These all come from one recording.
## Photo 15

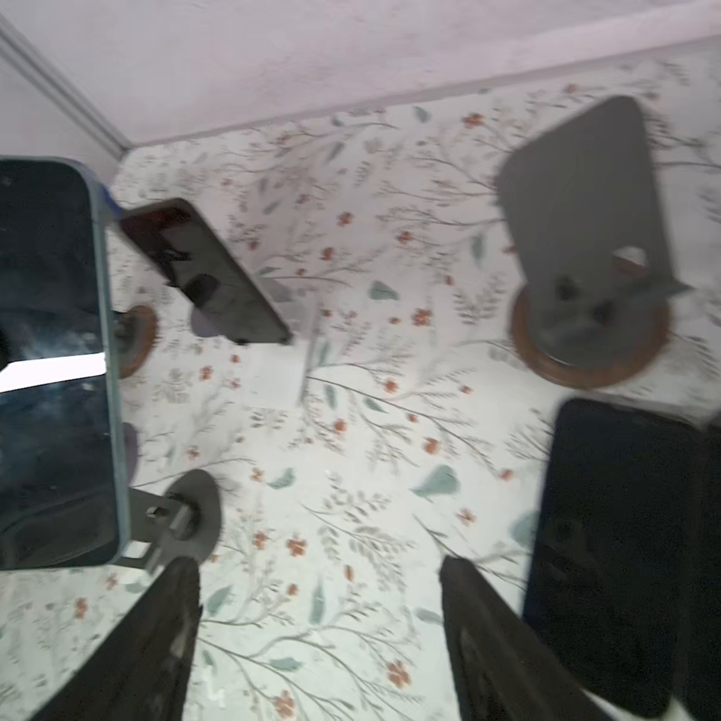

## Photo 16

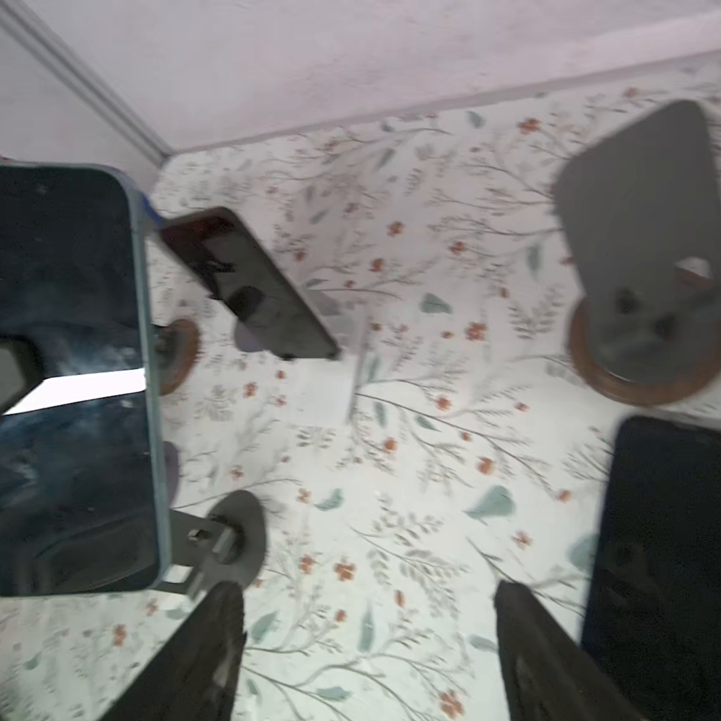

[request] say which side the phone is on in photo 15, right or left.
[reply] Left
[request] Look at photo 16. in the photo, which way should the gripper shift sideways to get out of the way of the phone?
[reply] Right
